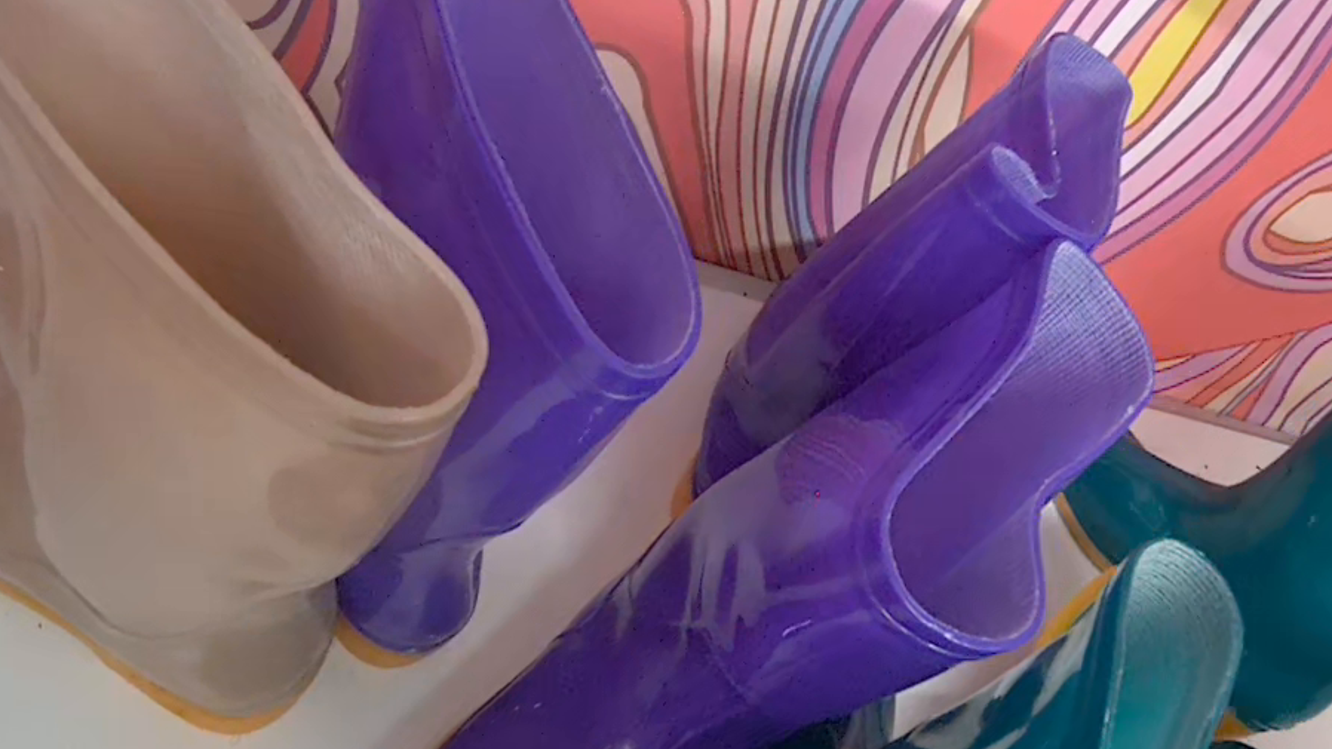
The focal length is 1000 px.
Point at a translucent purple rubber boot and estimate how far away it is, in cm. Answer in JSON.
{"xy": [1015, 181], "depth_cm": 33.7}
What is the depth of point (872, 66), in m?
0.562
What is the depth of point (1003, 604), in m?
0.262
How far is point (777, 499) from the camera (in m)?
0.322
